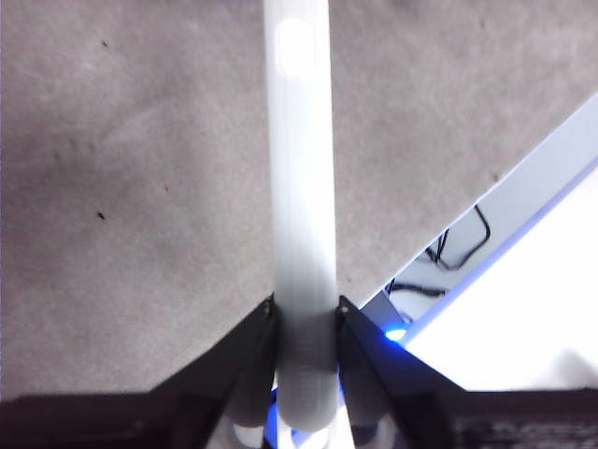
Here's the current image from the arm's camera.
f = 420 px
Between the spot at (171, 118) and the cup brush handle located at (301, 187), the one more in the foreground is the cup brush handle located at (301, 187).
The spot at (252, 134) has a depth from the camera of 313 mm.
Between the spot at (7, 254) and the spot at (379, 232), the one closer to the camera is the spot at (7, 254).
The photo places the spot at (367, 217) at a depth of 328 mm.
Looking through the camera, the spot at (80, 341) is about 245 mm away.
